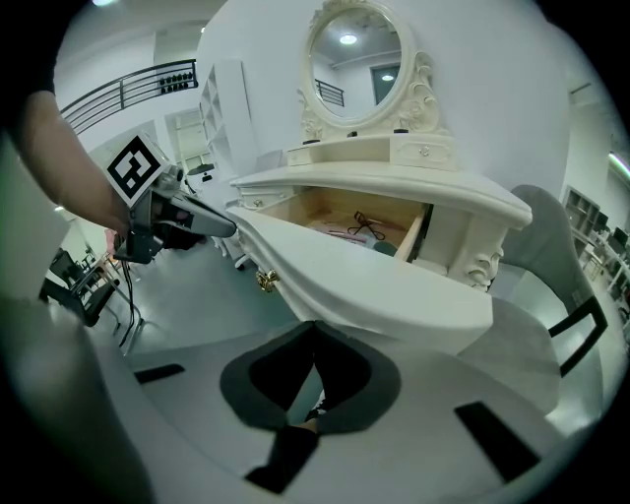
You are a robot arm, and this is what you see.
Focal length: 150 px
- estimated depth of the point at x=323, y=145 (m): 0.554
- the point at x=366, y=191 z distance from camera (m): 0.227
- depth of the point at x=266, y=177 (m): 0.444
